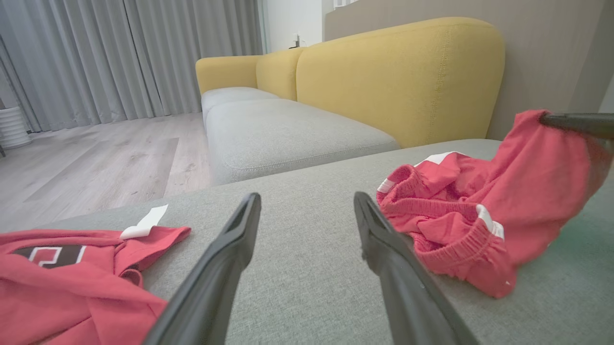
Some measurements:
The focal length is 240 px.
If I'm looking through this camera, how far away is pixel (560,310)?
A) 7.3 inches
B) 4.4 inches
A) 7.3 inches
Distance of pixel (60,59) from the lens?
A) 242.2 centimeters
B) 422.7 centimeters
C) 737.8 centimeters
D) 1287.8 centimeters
A) 242.2 centimeters
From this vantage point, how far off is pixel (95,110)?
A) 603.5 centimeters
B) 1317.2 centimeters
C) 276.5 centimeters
C) 276.5 centimeters
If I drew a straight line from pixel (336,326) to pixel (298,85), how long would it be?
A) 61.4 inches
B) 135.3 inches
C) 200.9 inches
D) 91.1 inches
A) 61.4 inches
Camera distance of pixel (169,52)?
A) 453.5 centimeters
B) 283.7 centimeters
B) 283.7 centimeters
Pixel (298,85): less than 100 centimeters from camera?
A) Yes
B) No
B) No
